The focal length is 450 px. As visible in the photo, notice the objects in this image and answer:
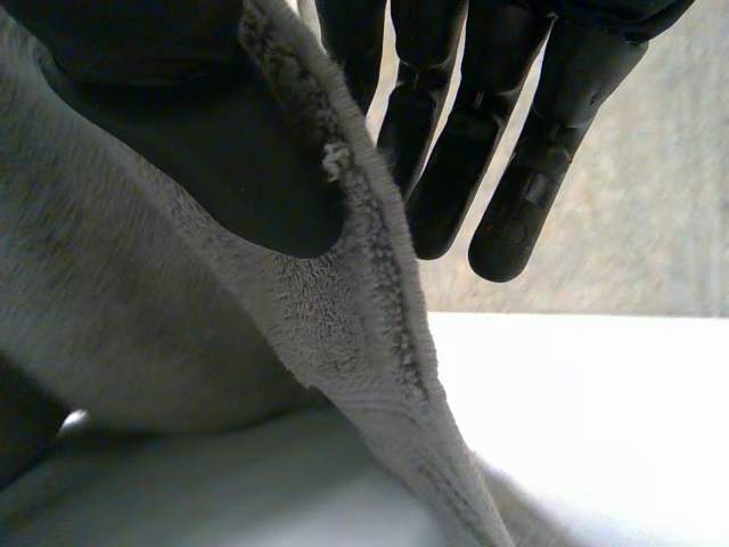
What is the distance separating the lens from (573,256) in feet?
1.82

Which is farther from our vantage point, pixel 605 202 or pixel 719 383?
pixel 605 202

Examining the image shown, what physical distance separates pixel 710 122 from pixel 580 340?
0.871ft

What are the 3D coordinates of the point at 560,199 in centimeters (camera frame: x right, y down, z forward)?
(25.0, -8.7, 55.8)

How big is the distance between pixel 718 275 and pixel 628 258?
84mm

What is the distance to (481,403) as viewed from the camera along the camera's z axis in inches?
10.97

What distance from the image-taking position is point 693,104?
1.511ft

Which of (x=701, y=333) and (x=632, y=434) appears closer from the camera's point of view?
(x=632, y=434)

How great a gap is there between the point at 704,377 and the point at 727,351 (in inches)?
3.12

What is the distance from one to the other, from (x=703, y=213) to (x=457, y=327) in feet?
0.93

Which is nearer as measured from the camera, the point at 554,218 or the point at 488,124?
the point at 488,124

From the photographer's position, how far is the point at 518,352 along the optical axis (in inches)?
15.47

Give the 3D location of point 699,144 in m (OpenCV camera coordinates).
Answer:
(0.352, -0.130, 0.461)

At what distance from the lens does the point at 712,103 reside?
1.479 ft

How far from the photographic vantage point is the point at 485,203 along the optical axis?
24.62 inches

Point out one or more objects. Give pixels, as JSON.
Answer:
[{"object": "towel", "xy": [362, 299]}]

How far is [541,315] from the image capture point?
0.58 meters

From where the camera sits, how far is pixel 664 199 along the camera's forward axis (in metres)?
0.49
